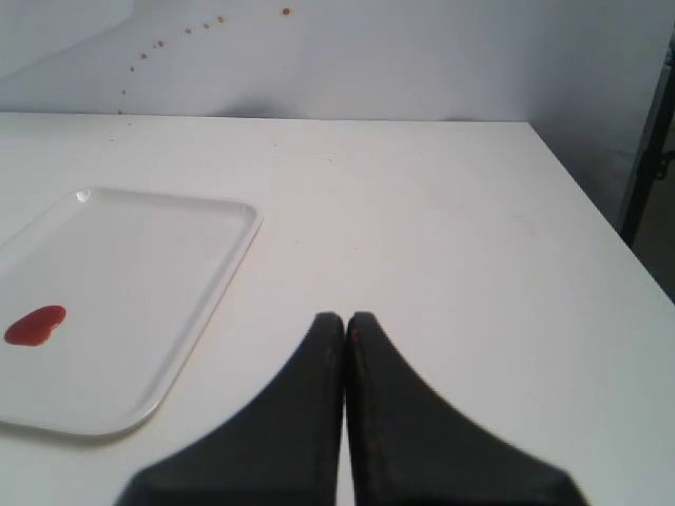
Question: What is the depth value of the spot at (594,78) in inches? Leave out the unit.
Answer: 27.1

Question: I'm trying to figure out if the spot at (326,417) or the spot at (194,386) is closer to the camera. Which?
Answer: spot at (326,417)

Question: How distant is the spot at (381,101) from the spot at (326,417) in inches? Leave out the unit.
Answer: 27.4

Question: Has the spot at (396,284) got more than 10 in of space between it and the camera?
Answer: Yes

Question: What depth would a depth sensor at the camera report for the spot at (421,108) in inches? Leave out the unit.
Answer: 29.0

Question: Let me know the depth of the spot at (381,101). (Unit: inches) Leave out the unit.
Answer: 28.9

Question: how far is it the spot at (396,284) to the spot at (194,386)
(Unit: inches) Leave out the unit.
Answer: 7.0

